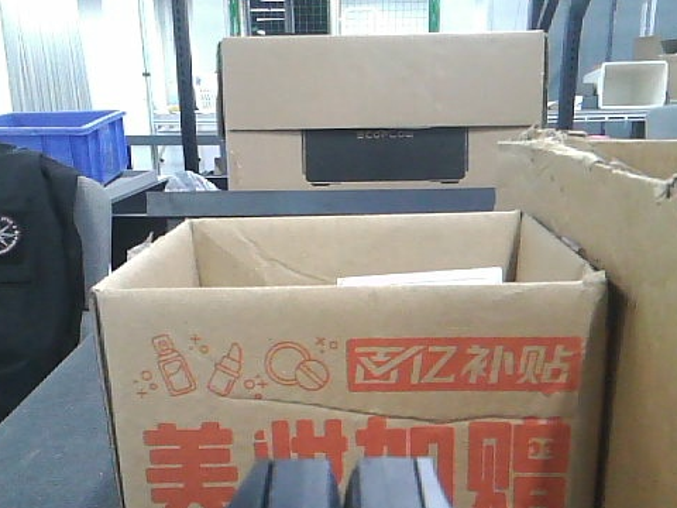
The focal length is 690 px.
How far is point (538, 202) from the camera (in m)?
0.401
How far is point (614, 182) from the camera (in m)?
0.288
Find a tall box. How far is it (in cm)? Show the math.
Location: (350, 112)
Opposite edges: (223, 113), (543, 108)
Apparent size = sqrt((543 - 223)^2 + (113 - 108)^2) = 320 px
Actual size ≈ 48.7 cm
Distance from the camera = focal length * actual size / apparent size = 690 * 48.7 / 320 = 105.0 cm
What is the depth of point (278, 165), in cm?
109.2
